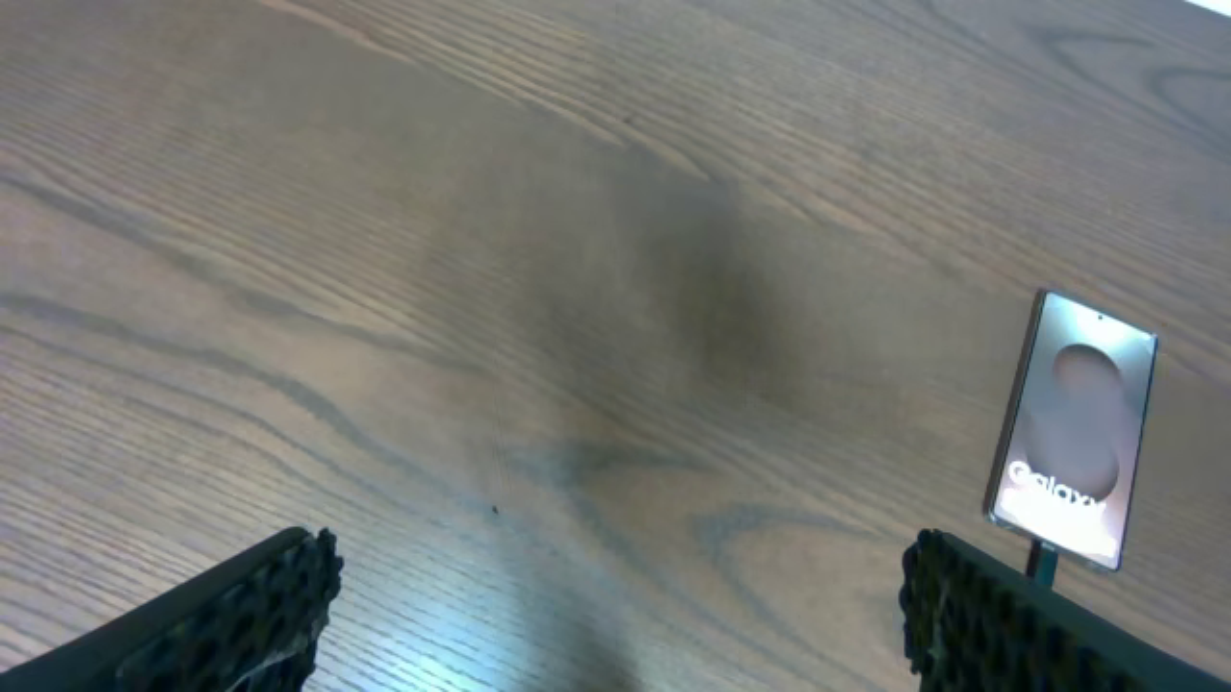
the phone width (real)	85 millimeters
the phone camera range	388 millimeters
